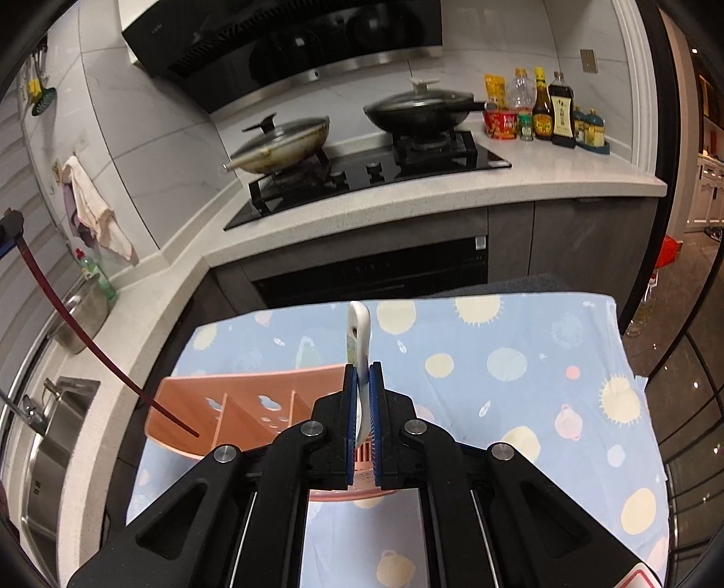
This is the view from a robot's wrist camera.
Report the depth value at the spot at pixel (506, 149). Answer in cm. About 66.7 centimetres.
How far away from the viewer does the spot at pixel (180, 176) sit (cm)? About 69.2 centimetres.
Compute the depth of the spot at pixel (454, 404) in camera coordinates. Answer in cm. About 27.4 centimetres.
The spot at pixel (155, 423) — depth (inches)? About 6.6 inches.
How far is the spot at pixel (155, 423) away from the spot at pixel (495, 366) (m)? About 0.346 metres.
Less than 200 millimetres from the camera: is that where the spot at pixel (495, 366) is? Nope.
